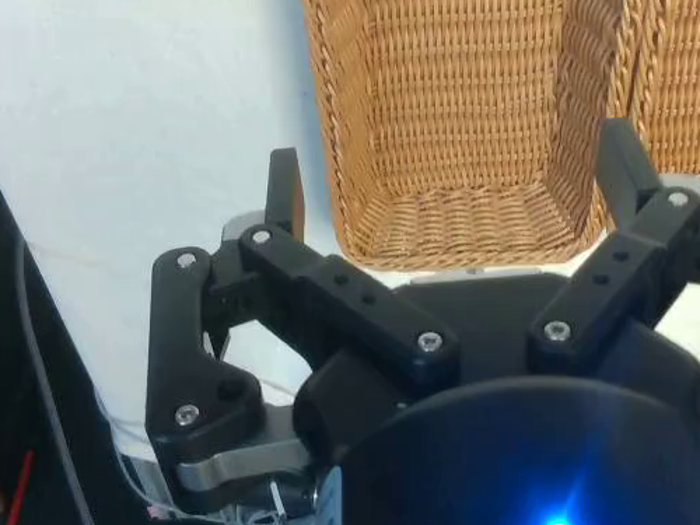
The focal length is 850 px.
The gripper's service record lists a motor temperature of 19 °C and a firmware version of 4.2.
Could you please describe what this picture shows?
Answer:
A black robotic gripper with its two fingers open is positioned over a white surface, facing an empty woven basket with part of another one beside it.
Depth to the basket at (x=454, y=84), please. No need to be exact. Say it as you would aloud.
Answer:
six hundred four millimetres
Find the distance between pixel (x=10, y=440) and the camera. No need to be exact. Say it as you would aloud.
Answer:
one thousand one hundred ninety-five millimetres
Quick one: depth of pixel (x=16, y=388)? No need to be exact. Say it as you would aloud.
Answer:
one thousand two hundred thirty-nine millimetres
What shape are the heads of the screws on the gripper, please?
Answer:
They are round.
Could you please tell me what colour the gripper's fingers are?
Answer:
The gripper's fingers are mostly black.
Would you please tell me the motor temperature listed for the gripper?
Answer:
19 °C
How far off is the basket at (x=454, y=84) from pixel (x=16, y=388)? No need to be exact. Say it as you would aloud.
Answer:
eight hundred ninety-nine millimetres
